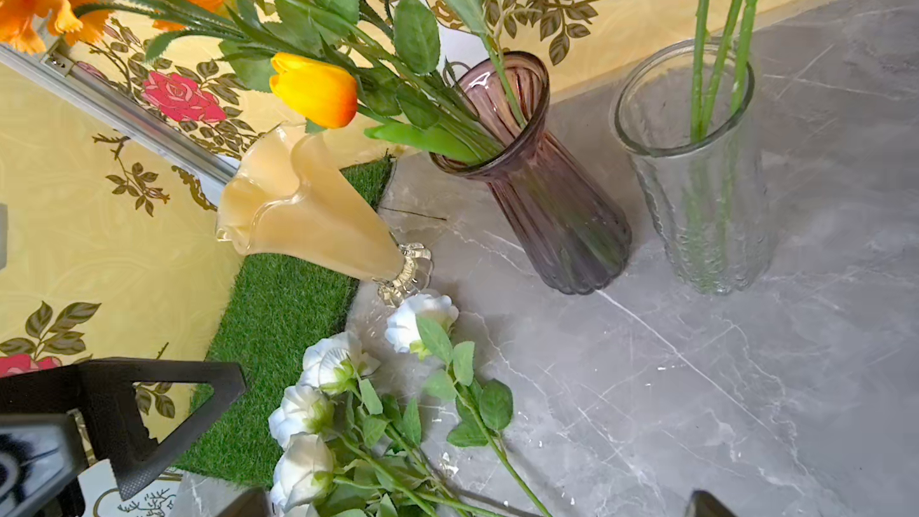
<question>is the purple vase at (567, 224) to the right of the robot's gripper? Answer yes or no.</question>
<answer>Yes</answer>
<question>With the flower at (317, 88) as the reference, is the purple vase at (567, 224) down or up on screen?</question>
<answer>Down</answer>
<question>To line the gripper up with the flower at (317, 88) along the image's horizontal axis, should it move left or right?</question>
<answer>Left</answer>
<question>If someone dragged the flower at (317, 88) to the purple vase at (567, 224), would that drag bring the object closer to the camera or farther from it?</question>
<answer>Farther</answer>
